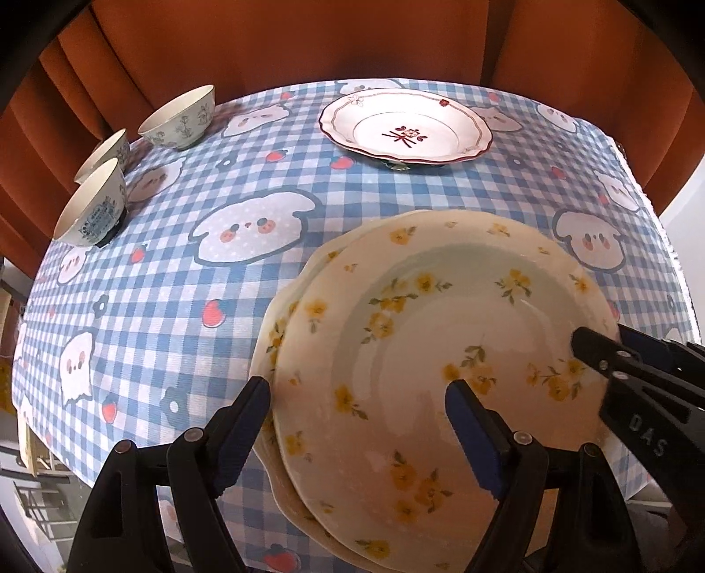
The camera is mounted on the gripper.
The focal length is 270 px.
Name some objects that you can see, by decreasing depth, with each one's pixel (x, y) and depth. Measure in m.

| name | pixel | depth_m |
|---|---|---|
| white plate with red rim | [405, 125] | 0.259 |
| white floral bowl | [179, 123] | 0.233 |

